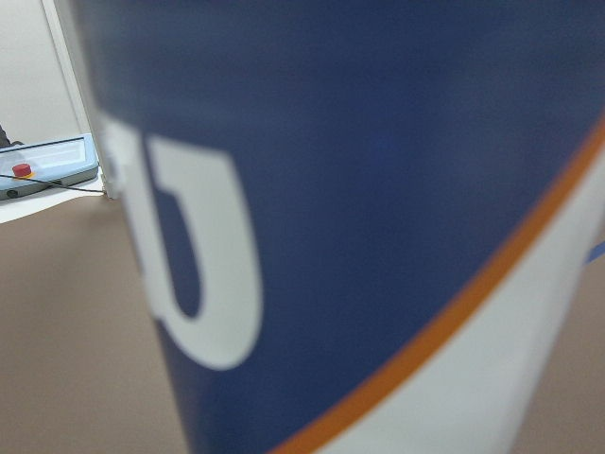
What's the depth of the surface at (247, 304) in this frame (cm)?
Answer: 14.2 cm.
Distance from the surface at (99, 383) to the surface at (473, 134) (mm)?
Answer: 269 mm.
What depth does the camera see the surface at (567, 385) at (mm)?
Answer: 262 mm.
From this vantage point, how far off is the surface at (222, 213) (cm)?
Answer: 14.2 cm.
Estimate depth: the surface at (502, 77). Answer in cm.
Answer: 12.7 cm.
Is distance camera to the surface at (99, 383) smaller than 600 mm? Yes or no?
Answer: Yes.
